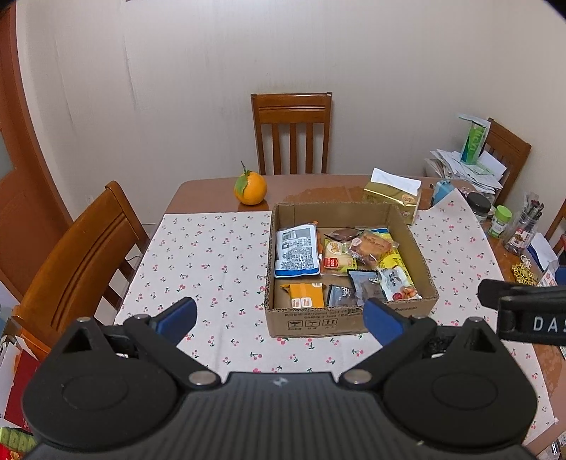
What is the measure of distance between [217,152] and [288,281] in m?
1.15

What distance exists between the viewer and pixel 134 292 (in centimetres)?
45.3

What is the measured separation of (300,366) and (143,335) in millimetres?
320

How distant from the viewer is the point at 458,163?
1.08 m

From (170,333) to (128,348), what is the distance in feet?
0.08

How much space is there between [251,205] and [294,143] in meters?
0.76

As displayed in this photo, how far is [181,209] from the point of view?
0.66 metres

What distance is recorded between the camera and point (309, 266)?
0.44m

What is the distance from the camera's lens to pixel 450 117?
1172 mm

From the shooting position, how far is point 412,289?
391mm

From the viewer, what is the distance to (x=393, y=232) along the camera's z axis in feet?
1.69

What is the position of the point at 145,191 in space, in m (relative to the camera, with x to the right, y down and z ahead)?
(-0.881, -0.302, 1.549)

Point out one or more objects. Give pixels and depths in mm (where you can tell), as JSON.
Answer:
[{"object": "leaf", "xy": [240, 185], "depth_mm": 614}, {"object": "orange packet", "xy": [307, 295], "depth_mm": 391}, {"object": "clear-wrapped pastry", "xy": [371, 244]}, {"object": "white-and-blue packet", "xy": [296, 251], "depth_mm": 462}]

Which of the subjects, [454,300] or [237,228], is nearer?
[454,300]

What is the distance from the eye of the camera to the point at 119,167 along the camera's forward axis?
55.96 inches

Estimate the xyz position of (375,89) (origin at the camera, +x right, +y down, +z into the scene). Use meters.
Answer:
(0.489, -0.758, 1.130)

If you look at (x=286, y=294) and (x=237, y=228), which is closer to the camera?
(x=286, y=294)

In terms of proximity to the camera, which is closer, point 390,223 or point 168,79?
point 390,223
